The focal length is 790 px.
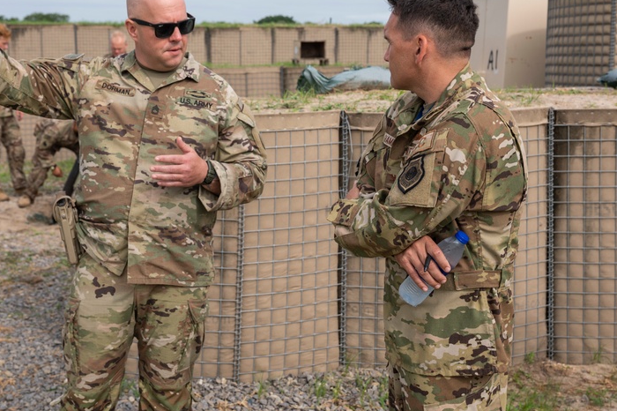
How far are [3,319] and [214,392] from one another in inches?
79.9

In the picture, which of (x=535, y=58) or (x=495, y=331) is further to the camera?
(x=535, y=58)

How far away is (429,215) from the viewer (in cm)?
233

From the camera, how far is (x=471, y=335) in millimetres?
2474

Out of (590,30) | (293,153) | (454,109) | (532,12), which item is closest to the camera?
(454,109)

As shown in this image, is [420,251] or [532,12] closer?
[420,251]

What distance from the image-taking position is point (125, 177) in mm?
3102

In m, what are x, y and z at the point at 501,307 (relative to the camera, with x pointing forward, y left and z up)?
(2.59, -0.62, -0.33)

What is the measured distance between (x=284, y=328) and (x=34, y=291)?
2640mm

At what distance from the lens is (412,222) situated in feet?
7.66

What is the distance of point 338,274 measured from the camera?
460 centimetres

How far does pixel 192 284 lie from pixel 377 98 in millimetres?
2387

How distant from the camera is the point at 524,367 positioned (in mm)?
4861

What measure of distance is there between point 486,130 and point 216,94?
1.29 m

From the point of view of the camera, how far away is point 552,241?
4.90 m

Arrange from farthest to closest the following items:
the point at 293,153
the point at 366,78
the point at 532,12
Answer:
the point at 532,12
the point at 366,78
the point at 293,153

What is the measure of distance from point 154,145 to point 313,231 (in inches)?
60.5

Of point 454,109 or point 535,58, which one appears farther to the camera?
point 535,58

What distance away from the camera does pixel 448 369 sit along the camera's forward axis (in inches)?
97.2

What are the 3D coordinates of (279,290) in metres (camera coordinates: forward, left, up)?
(4.42, 0.16, -0.47)

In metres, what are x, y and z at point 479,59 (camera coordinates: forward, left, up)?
(10.26, -2.21, 1.89)

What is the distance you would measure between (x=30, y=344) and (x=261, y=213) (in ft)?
6.14

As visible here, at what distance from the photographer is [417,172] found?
2306 millimetres
